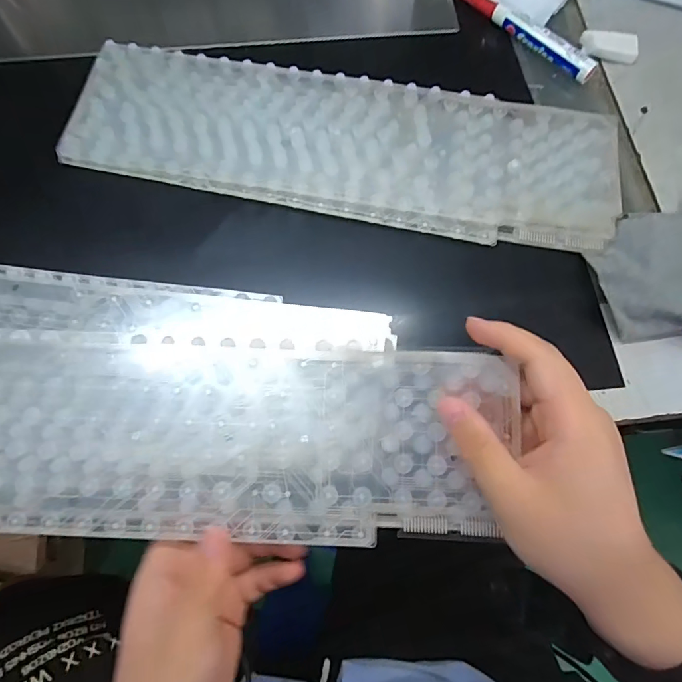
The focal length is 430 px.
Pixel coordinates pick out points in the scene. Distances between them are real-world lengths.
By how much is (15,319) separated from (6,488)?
0.108m

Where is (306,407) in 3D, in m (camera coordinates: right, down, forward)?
(-0.021, 0.040, 0.263)

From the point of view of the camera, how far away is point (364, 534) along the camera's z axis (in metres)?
0.245

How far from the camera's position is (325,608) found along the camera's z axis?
22.23 inches

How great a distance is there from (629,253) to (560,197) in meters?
0.061

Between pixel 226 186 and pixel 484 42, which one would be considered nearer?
pixel 226 186

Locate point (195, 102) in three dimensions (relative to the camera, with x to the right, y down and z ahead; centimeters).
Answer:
(-11.5, -18.8, 34.0)

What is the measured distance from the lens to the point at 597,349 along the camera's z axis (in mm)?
293

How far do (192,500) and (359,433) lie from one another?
10.4 centimetres

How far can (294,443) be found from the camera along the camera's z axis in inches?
10.11

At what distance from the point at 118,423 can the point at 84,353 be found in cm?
5.3

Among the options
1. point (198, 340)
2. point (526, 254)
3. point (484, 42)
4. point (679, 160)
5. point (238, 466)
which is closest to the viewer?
point (238, 466)

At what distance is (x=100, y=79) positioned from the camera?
0.345m

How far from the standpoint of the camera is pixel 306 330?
0.918 ft

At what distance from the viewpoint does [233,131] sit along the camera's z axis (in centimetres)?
33.2

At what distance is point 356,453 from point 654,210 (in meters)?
0.288

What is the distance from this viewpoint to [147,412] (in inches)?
10.40

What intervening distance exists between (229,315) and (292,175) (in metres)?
0.116

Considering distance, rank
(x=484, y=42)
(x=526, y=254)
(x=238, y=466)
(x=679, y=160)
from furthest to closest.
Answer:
(x=484, y=42), (x=679, y=160), (x=526, y=254), (x=238, y=466)

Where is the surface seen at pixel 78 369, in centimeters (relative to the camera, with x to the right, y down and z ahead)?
(-16.5, 1.8, 27.3)

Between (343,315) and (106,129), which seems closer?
(343,315)

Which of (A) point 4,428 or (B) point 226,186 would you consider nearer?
(A) point 4,428

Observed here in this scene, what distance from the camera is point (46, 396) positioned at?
26.8 cm
